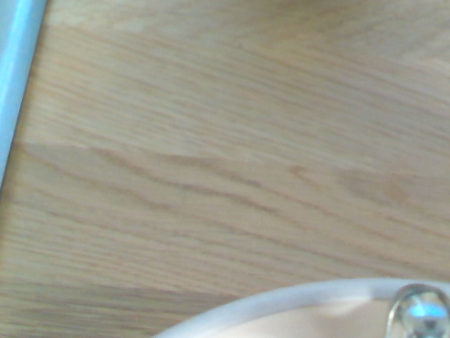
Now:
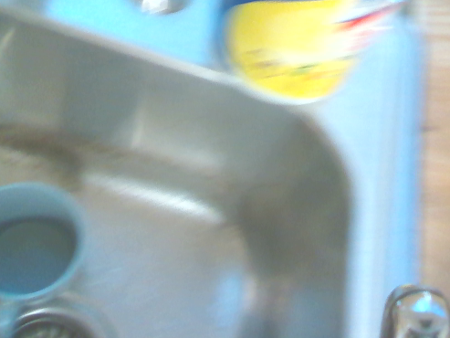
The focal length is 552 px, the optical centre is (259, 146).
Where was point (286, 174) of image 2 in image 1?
out of view
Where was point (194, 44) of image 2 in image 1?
out of view
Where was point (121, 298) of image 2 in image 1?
out of view
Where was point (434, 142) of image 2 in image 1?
out of view
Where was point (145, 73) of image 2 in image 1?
out of view
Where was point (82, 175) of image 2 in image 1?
out of view
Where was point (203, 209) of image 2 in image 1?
out of view
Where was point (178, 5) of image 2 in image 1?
out of view
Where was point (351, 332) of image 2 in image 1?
out of view
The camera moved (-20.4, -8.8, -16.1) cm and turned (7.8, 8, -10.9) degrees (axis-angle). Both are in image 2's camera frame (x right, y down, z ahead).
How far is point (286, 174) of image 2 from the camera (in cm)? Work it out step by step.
Same point in image 1: out of view, so can't triangulate
Depth by eye ≈ 42.2 cm
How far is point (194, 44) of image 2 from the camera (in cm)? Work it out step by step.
Same point in image 1: out of view, so can't triangulate
Depth by eye ≈ 38.3 cm
